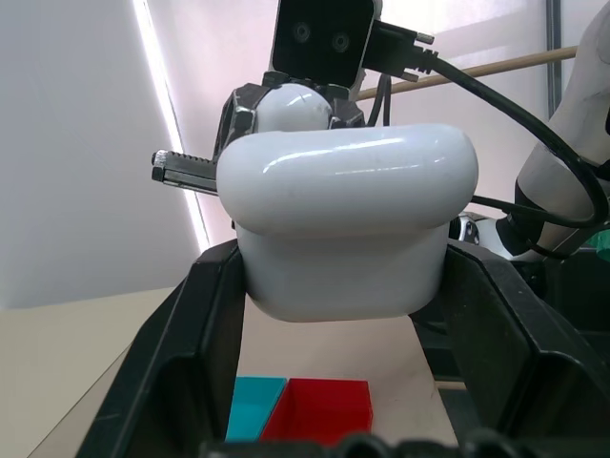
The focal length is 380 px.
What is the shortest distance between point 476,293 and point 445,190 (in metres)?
0.023

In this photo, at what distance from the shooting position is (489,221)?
0.326 m

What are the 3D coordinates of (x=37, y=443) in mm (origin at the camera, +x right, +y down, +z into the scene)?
(-260, 205, 359)

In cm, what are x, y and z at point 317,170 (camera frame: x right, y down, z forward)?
(0.2, -1.1, 6.9)

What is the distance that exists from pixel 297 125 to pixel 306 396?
26.7 centimetres

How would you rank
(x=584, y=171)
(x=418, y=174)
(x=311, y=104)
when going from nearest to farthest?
(x=418, y=174) → (x=311, y=104) → (x=584, y=171)

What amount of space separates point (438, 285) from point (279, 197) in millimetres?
48

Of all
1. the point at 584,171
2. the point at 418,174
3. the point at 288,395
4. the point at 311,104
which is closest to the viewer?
the point at 418,174

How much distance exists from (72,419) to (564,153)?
19.14 inches

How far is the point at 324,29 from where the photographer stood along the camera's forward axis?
16.7 centimetres

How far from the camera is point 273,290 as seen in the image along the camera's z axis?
0.090 m

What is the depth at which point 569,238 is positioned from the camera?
276mm

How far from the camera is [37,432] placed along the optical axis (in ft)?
1.226

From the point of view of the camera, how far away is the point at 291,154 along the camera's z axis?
7.0 centimetres

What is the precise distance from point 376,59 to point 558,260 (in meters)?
0.232

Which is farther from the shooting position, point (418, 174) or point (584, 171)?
point (584, 171)

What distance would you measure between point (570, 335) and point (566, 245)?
26.9cm

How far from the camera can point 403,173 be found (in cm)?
6.9

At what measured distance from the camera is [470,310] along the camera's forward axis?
78 millimetres

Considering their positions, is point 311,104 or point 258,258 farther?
point 311,104

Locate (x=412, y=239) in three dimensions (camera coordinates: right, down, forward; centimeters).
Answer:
(2.4, 0.2, 8.3)

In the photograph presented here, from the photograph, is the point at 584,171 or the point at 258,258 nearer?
the point at 258,258

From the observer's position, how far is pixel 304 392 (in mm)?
330
